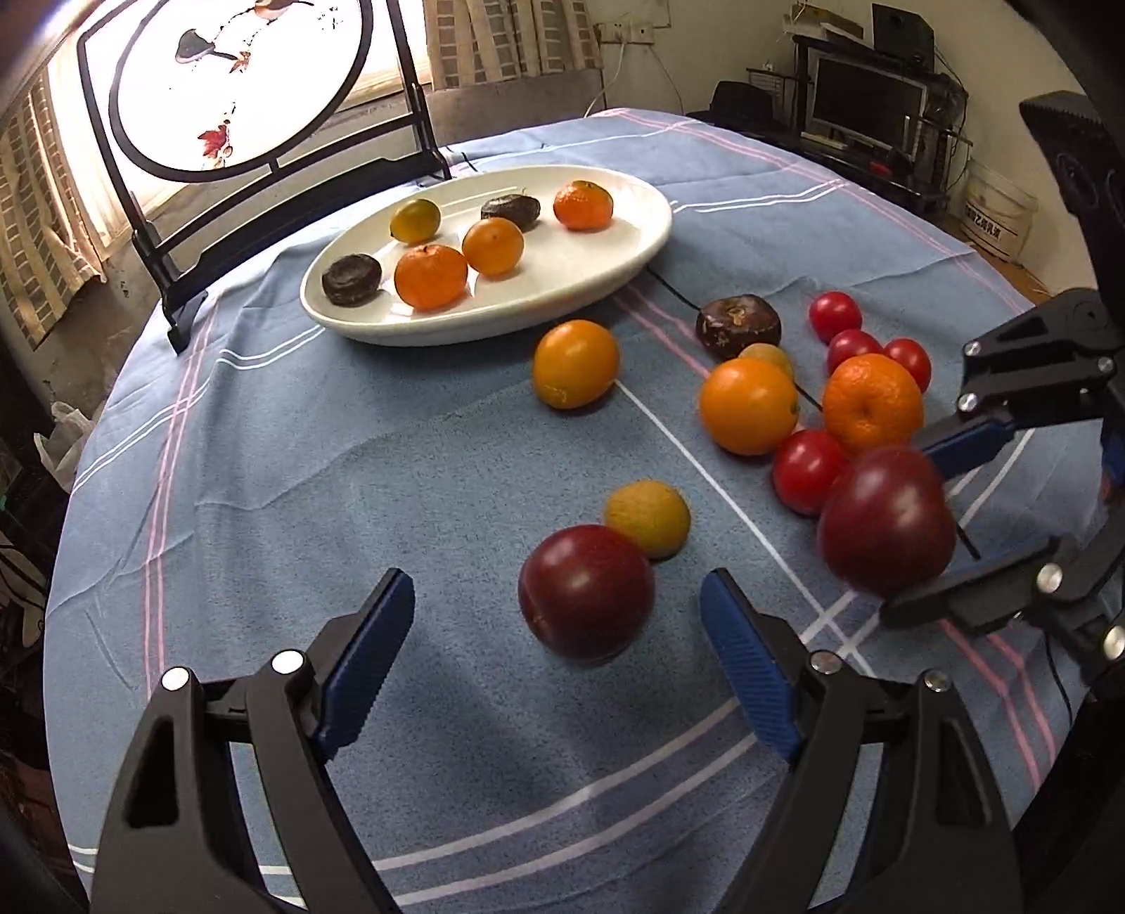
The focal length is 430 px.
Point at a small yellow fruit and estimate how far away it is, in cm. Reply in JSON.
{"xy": [647, 519], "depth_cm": 12.8}
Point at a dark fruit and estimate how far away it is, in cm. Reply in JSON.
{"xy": [737, 322], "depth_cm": 17.9}
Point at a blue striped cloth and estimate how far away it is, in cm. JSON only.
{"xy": [282, 458], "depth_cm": 18.5}
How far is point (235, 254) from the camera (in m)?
0.34
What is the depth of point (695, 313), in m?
0.22
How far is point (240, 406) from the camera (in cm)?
21.6
